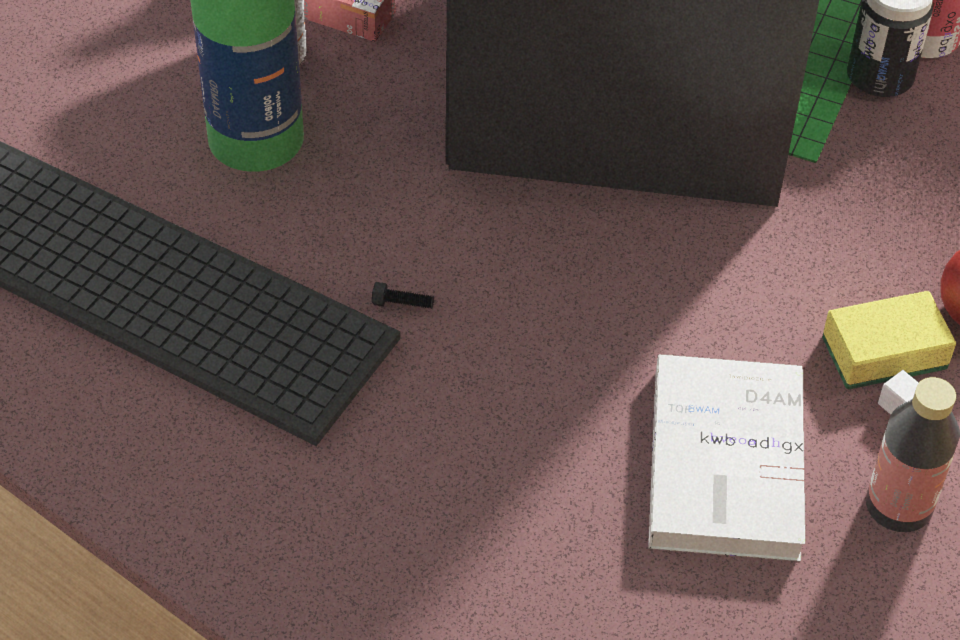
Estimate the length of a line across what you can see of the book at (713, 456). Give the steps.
Physical size ≈ 12.0 cm
Opposite edges: (652, 454), (803, 461)
Size in pixels = √((803 − 652)² + (461 − 454)²) = 151 px
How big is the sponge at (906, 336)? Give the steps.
Physical size ≈ 10.0 cm
Opposite edges: (829, 352), (948, 328)
Size in pixels = √((948 − 829)² + (352 − 328)²) = 121 px
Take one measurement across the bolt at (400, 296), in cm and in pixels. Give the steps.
Physical size ≈ 5.3 cm
Opposite edges: (372, 293), (433, 301)
Size in pixels = √((433 − 372)² + (301 − 293)²) = 62 px
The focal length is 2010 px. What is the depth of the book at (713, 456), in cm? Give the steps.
Depth = focal length × physical size / size in pixels = 2010 × 12.0 / 151 = 159.7 cm
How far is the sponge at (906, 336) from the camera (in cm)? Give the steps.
Depth = focal length × physical size / size in pixels = 2010 × 10.0 / 121 = 166.1 cm
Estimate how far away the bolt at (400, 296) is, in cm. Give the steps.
Depth = focal length × physical size / size in pixels = 2010 × 5.3 / 62 = 171.8 cm
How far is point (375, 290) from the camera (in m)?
1.714
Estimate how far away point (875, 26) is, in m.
1.827
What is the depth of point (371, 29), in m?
1.920
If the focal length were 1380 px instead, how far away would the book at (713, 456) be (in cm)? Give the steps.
Depth = focal length × physical size / size in pixels = 1380 × 12.0 / 151 = 109.7 cm
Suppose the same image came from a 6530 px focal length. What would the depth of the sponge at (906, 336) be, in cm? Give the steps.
Depth = focal length × physical size / size in pixels = 6530 × 10.0 / 121 = 539.7 cm
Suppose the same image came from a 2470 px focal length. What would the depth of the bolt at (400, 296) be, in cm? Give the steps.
Depth = focal length × physical size / size in pixels = 2470 × 5.3 / 62 = 211.1 cm
